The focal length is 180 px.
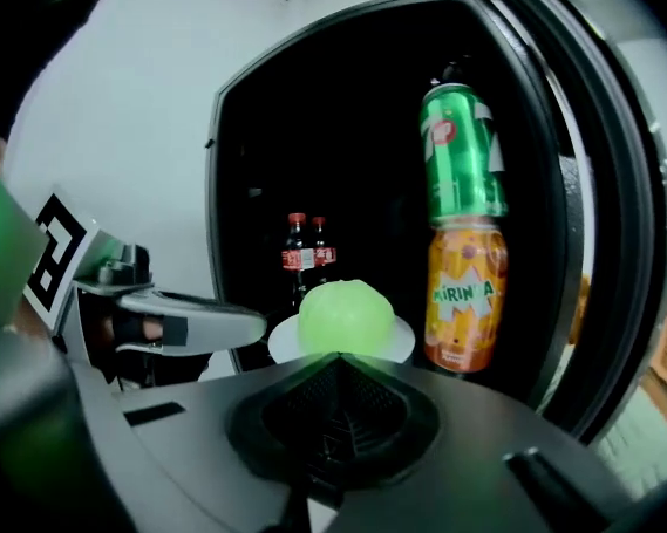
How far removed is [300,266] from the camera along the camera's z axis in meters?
0.277

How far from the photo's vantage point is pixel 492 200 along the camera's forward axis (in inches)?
3.55

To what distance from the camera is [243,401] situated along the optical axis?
0.051 meters

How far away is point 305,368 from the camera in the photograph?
82 mm

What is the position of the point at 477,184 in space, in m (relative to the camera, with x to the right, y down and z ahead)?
(0.096, -0.056, 0.092)

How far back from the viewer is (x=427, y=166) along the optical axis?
4.81 inches

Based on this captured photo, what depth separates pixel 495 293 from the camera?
0.093 metres

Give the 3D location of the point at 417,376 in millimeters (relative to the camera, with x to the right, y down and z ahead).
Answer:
(40, 52, 71)

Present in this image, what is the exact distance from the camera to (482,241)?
9.5cm

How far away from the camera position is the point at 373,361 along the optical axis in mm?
92

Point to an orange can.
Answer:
(467, 292)

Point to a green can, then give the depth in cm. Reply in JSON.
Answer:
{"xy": [462, 149], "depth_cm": 9.3}

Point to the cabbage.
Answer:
(345, 316)
